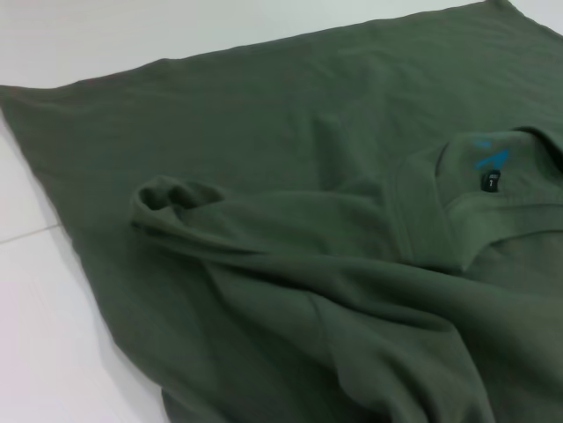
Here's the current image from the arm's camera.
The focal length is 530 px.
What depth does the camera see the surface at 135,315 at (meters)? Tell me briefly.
The depth of the surface at 135,315 is 0.260 m.
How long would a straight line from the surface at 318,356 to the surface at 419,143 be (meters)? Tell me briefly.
The real-world distance between the surface at 318,356 and the surface at 419,143 is approximately 0.199 m.
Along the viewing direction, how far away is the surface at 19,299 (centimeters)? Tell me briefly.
The estimated depth of the surface at 19,299 from the camera is 26.6 cm.
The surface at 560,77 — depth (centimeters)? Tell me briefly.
The range from the camera to the surface at 560,77 is 46.9 cm.
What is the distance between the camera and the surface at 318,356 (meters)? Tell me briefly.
The estimated depth of the surface at 318,356 from the camera is 0.244 m.
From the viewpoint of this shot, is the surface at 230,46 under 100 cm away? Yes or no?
yes
